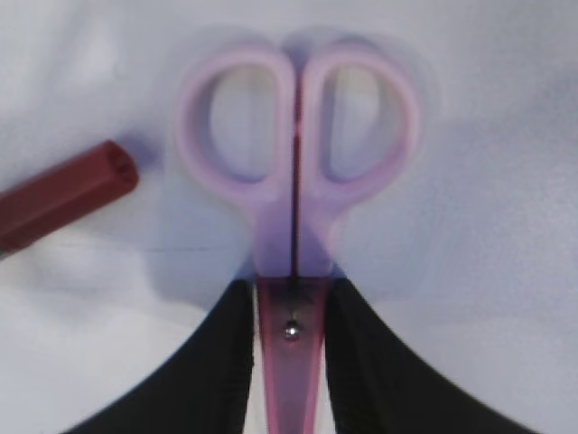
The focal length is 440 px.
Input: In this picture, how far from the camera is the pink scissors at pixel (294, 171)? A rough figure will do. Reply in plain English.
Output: The camera sees the pink scissors at pixel (294, 171) at a depth of 10 centimetres.
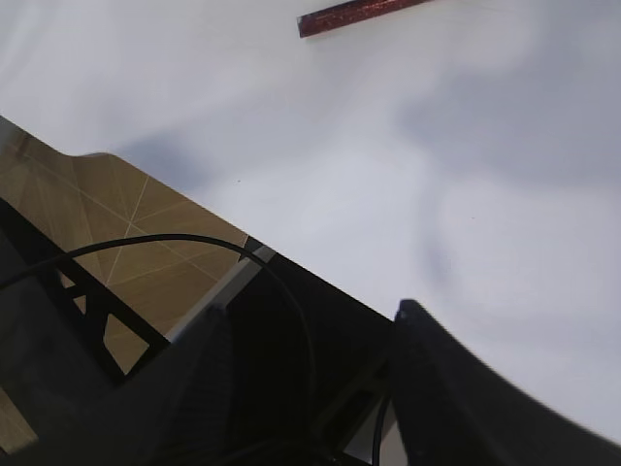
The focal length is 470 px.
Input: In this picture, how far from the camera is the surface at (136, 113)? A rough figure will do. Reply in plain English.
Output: The camera sees the surface at (136, 113) at a depth of 41 centimetres.
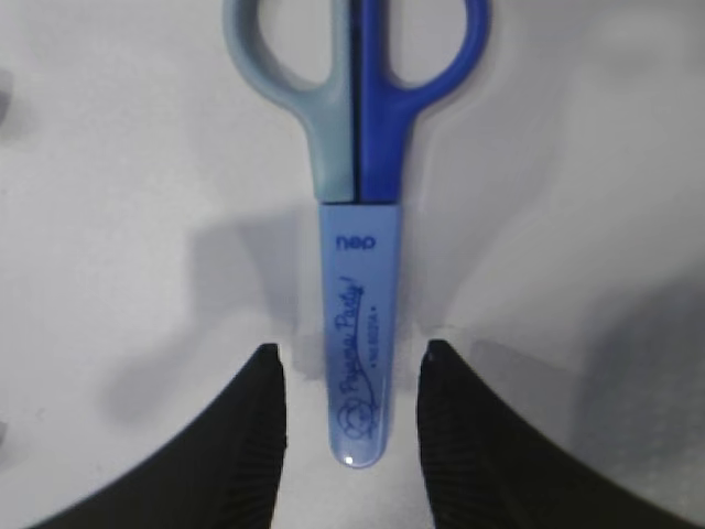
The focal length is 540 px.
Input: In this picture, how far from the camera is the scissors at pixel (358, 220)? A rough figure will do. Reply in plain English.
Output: The camera sees the scissors at pixel (358, 220) at a depth of 12 centimetres.
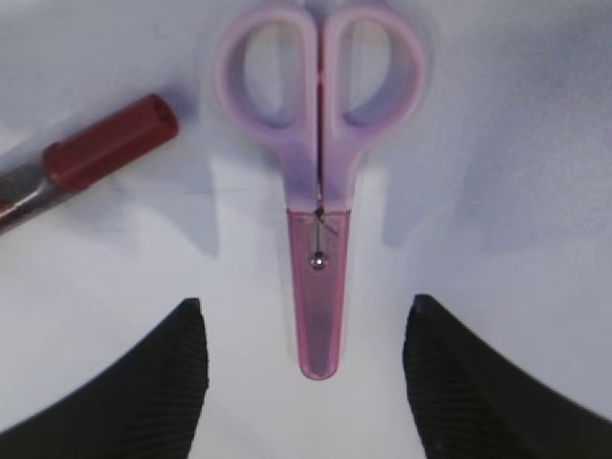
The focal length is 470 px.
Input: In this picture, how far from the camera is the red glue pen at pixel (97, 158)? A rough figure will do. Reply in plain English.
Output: The camera sees the red glue pen at pixel (97, 158) at a depth of 12 centimetres.
